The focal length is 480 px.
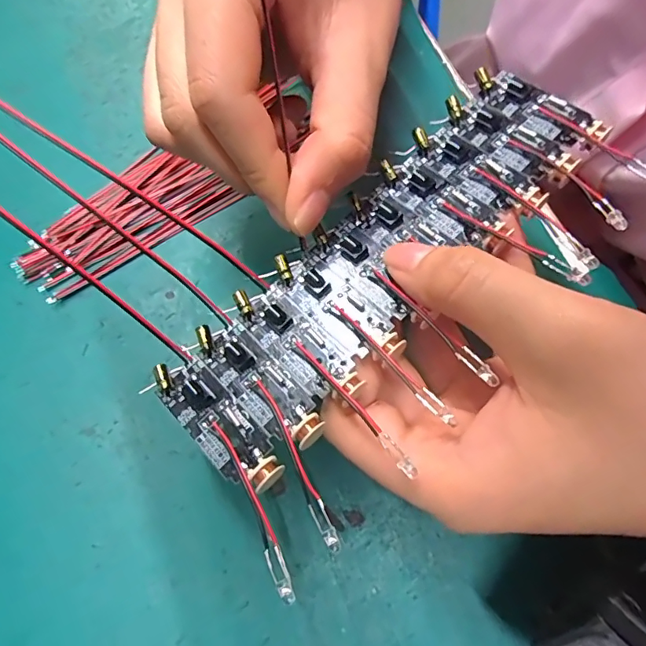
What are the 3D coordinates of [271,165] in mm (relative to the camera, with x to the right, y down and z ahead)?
(-14, -43, 132)

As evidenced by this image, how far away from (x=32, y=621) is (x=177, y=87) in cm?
17.1

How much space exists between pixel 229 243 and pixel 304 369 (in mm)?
95

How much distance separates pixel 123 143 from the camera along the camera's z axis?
0.748 feet

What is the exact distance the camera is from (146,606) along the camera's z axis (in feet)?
0.52

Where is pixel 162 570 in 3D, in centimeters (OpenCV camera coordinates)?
(-5.4, 8.3, 16.1)

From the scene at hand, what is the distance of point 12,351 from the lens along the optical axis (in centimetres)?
19.0

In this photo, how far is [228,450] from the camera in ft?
0.42

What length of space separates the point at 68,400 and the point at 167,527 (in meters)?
0.06

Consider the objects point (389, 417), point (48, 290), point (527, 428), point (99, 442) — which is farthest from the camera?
point (48, 290)

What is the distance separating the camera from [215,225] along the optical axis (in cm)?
21.2

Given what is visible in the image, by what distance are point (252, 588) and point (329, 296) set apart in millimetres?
101

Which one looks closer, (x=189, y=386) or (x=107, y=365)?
(x=189, y=386)

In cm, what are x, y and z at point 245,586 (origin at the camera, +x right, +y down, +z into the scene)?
(-2.6, 8.8, 16.1)

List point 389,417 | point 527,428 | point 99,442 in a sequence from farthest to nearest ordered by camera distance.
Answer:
point 99,442 > point 389,417 > point 527,428

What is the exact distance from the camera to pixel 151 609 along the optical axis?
157 mm

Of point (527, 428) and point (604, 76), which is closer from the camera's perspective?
point (527, 428)

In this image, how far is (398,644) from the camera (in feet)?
0.51

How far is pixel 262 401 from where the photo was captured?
13.4 cm

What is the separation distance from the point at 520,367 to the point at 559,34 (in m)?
0.17

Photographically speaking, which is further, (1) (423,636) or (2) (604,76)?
(2) (604,76)

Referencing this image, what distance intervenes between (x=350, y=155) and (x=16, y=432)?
0.16m

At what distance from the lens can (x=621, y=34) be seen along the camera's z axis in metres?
0.18
